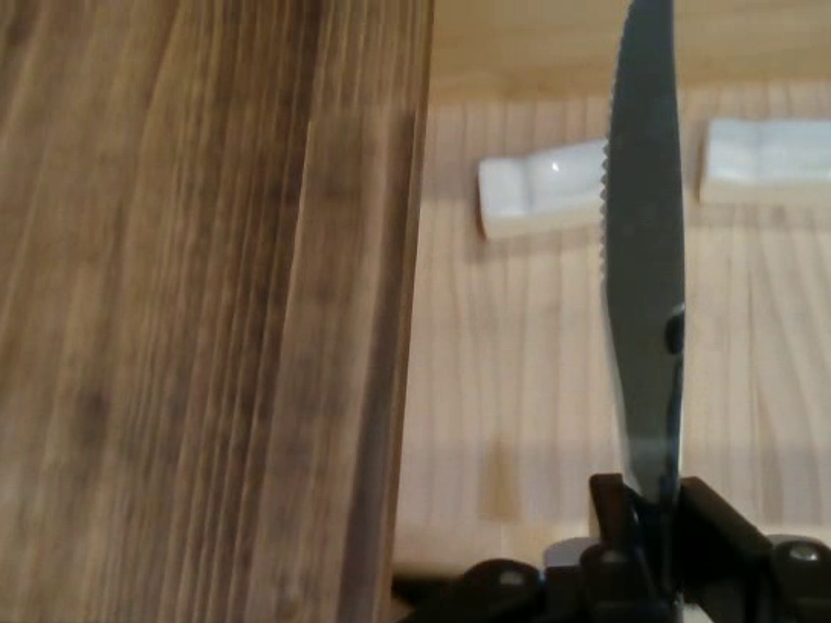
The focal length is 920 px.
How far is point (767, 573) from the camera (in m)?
0.134
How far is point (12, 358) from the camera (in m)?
0.384
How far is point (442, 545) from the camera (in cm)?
34.9
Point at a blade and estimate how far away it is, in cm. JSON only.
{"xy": [643, 191], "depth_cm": 15.2}
